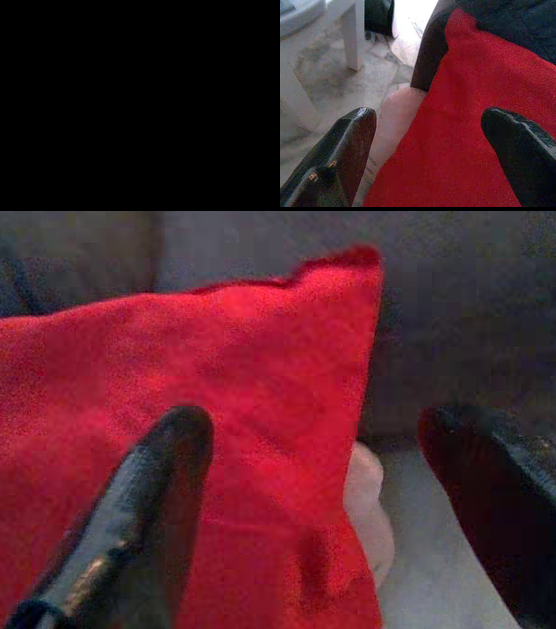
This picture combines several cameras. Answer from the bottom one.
I'm trying to tell which is farther from the camera, pixel (512,371) or pixel (126,314).
Options: pixel (512,371) | pixel (126,314)
-> pixel (512,371)
Depth estimate for pixel (70,398), please.
Options: 12.5 inches | 23.7 inches | 3.5 inches | 6.6 inches
-> 6.6 inches
How far back is pixel (420,338) relative to pixel (257,363), as seen by the camera?
Options: 2.1 inches | 1.3 inches
-> 2.1 inches
